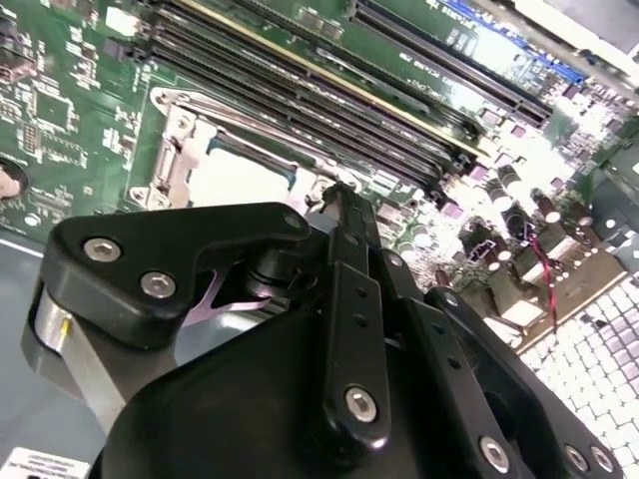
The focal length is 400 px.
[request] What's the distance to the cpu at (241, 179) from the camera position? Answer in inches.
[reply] About 7.4 in
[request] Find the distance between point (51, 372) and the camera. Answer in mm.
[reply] About 82 mm
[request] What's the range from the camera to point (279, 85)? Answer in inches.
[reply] About 6.5 in
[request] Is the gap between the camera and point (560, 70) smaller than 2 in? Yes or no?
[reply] No
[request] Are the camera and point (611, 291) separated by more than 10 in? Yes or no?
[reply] No
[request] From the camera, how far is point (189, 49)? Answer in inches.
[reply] About 6.2 in
